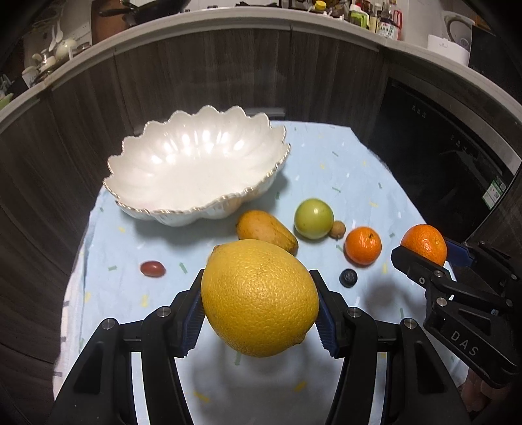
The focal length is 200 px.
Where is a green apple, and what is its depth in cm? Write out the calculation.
Position in the image: (314, 218)
Endpoints: (303, 237), (323, 201)
Size in pixels = √((323 - 303)² + (237 - 201)²) = 41 px
True size ≈ 4.8 cm
Depth = focal length × true size / size in pixels = 200 × 4.8 / 41 = 23.4 cm
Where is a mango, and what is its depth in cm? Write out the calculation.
Position in the image: (266, 230)
Endpoints: (237, 221), (296, 238)
Size in pixels = √((296 - 237)² + (238 - 221)²) = 61 px
True size ≈ 6.9 cm
Depth = focal length × true size / size in pixels = 200 × 6.9 / 61 = 22.6 cm
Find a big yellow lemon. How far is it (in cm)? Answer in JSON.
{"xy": [259, 297], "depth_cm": 7.2}
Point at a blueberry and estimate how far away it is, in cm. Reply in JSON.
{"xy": [348, 278], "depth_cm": 20.1}
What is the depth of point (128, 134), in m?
0.606
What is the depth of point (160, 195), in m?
0.278
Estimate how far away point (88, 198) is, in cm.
74.2
